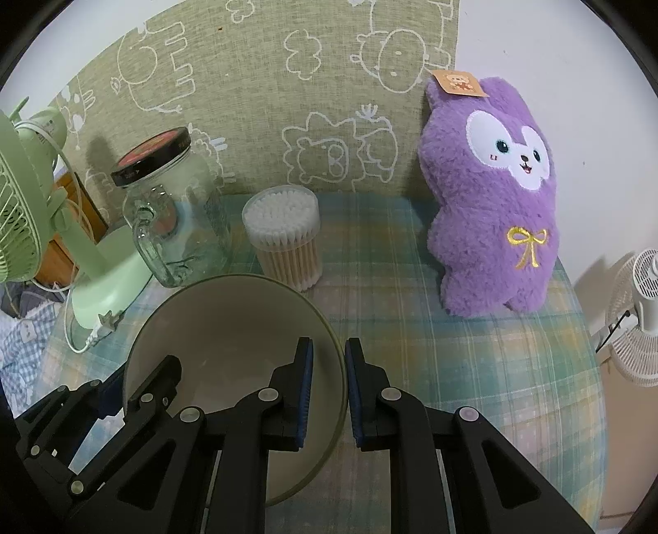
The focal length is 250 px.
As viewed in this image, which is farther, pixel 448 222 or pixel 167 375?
pixel 448 222

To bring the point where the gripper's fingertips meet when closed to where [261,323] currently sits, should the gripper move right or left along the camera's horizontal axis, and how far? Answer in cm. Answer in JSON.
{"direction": "left", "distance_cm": 4.1}

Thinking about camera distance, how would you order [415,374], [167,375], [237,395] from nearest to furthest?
[167,375]
[237,395]
[415,374]

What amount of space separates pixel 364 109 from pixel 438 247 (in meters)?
0.154

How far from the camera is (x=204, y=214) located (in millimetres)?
183

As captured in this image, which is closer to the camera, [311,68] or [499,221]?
[499,221]

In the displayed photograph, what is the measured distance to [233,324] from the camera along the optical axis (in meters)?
0.150

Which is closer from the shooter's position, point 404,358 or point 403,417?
point 403,417

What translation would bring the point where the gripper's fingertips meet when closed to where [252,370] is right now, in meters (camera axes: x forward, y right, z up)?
(0.021, -0.049, -0.020)

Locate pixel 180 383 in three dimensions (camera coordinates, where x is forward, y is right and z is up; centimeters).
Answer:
(13.2, -9.3, -6.4)

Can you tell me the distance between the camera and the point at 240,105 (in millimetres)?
205

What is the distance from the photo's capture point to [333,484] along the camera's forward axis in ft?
0.408

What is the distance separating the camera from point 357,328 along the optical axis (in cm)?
19.4

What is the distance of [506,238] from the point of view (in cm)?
14.5

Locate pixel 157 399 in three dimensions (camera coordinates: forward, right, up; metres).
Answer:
(0.097, -0.086, -0.060)

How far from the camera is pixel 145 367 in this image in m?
0.115

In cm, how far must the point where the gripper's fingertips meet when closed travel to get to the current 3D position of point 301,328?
1.9

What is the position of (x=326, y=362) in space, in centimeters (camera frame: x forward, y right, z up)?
(11.2, 0.0, -3.7)

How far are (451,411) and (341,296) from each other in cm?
12.9

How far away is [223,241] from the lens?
0.218 metres

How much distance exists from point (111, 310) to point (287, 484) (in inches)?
9.90

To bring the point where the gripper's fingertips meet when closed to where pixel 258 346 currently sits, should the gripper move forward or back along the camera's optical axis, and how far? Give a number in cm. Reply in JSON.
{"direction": "forward", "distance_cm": 2.2}

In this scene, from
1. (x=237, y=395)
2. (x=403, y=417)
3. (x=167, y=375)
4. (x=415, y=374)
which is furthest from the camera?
(x=415, y=374)

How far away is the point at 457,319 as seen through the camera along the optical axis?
19.1 cm

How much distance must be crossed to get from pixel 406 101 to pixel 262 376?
0.877 ft

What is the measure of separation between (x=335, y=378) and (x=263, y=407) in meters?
0.041

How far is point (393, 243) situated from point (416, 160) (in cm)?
10.0
